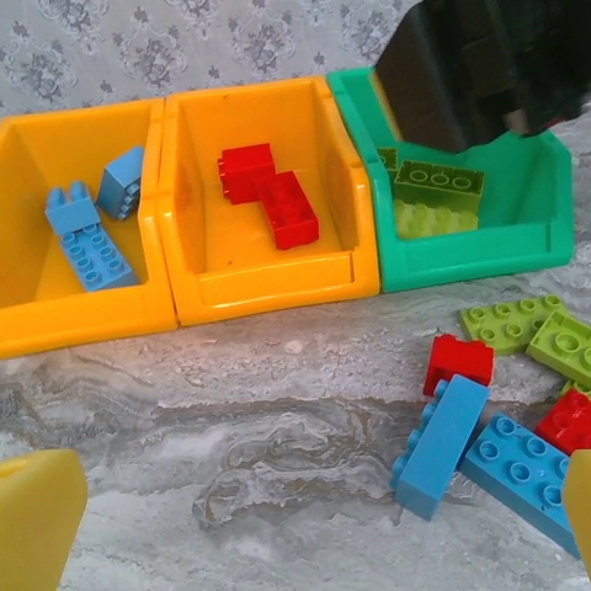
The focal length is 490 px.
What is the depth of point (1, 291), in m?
0.30
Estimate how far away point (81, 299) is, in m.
0.27
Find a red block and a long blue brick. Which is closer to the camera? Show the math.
Red block: pixel (459, 361), depth ≈ 25.1 cm
Long blue brick: pixel (445, 443), depth ≈ 22.2 cm
Comparison: 22.2 < 25.1
Answer: long blue brick
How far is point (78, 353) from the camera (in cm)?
30.6
